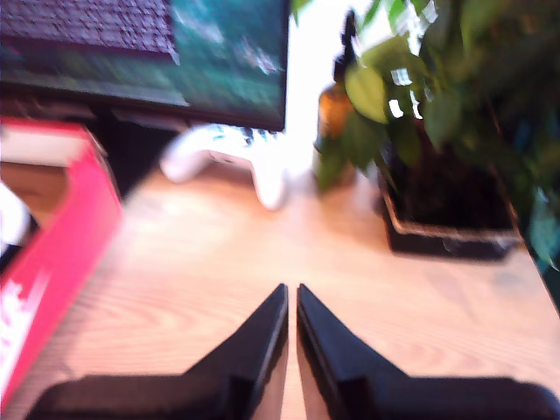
Operator: What's the distance from my viewpoint to the red shoebox at [52, 236] (cm)?
Robot: 32.1cm
Operator: If you stretched a string from the point at [421, 135] straight to the red shoebox at [52, 236], how long would it be (cm)?
Robot: 36.8cm
Operator: Compared with the point at [472, 341], is the point at [459, 169] closer to the camera? Return a boolean.
Robot: false
Operator: Range to the point at [421, 135] (cm)?
Robot: 43.5cm
Operator: For the point at [176, 186] and the point at [31, 81], how much farther from the camera is the first (cm)?
Robot: 9.8cm
Operator: How far into the scene is the point at [226, 33], counting from the camera (cm)?
Robot: 35.0cm
Operator: what is distance of the point at [267, 288] to the camera
[cm]
Robot: 39.0cm
